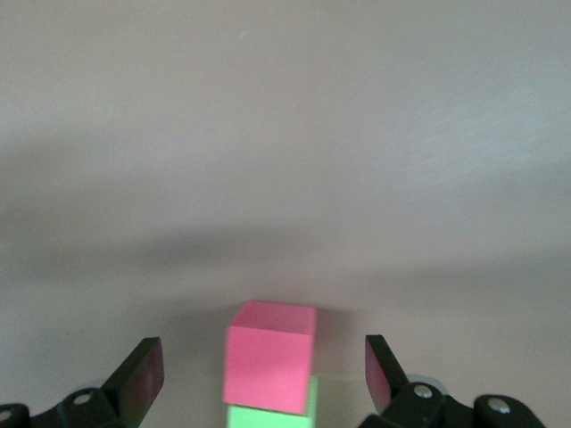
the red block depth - 9.5 in
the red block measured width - 2.4 in
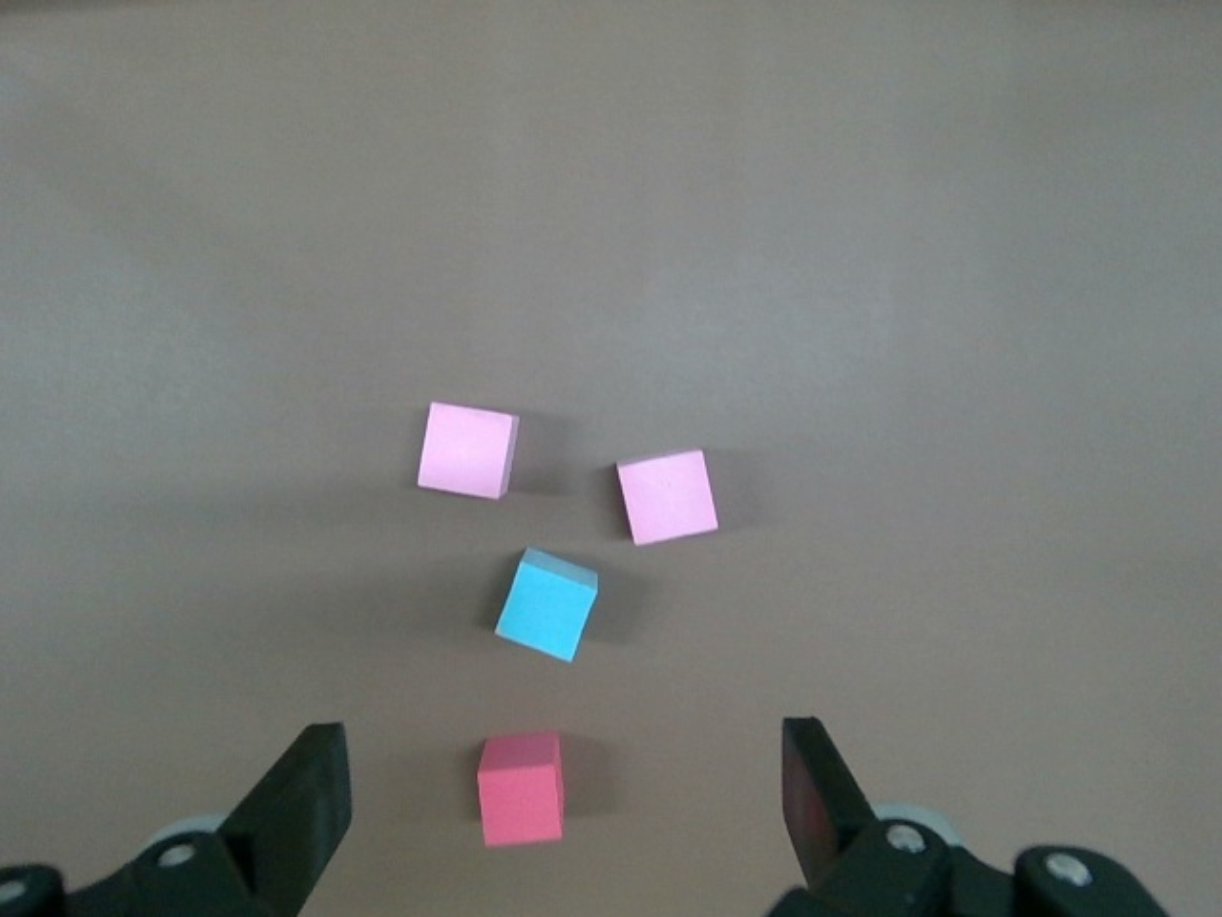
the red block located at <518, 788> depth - 21.6 in
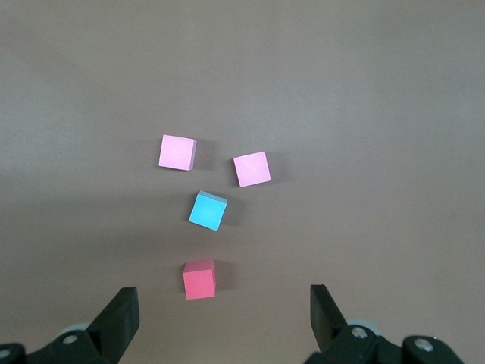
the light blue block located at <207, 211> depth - 23.0 in
